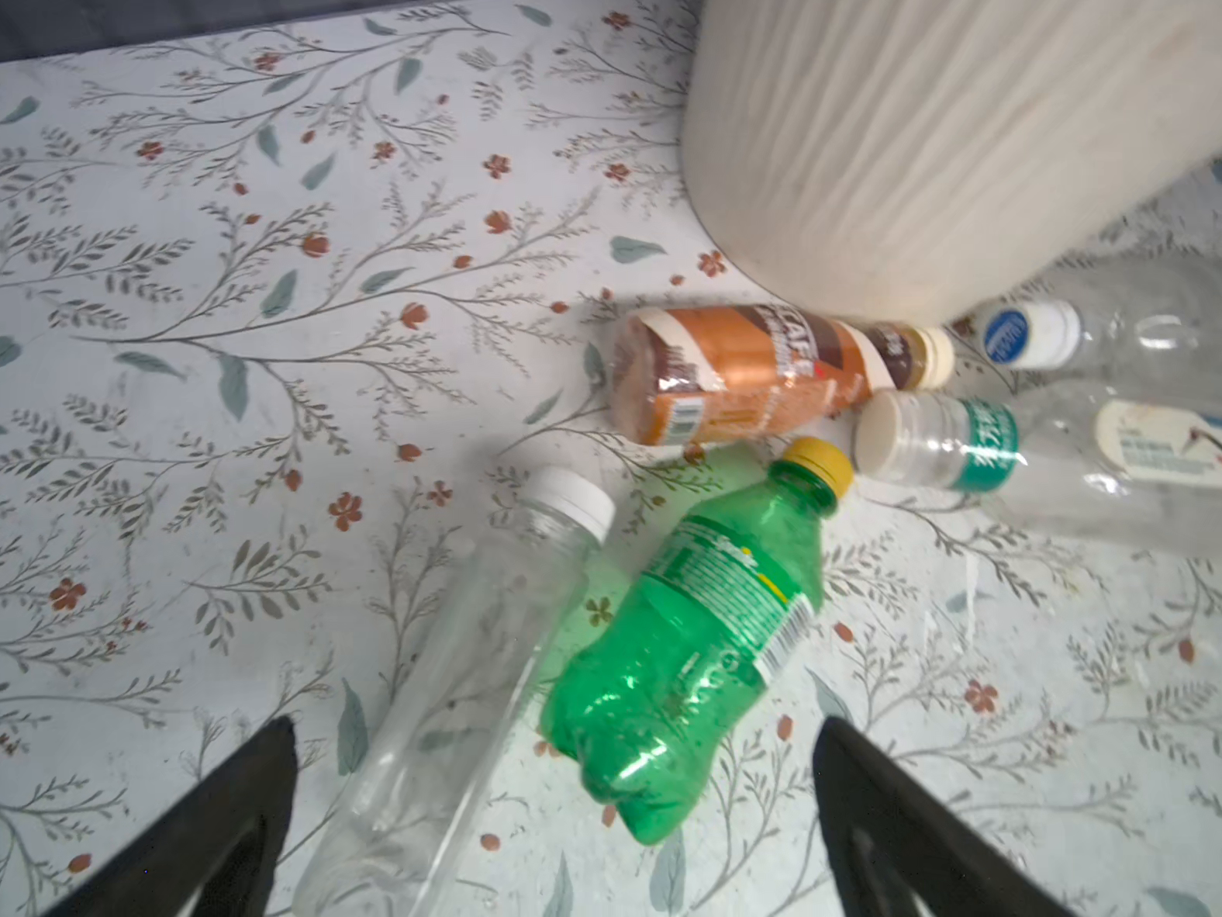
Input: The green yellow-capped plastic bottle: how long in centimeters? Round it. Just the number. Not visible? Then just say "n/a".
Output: 16
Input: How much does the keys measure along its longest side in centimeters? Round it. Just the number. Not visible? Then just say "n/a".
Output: n/a
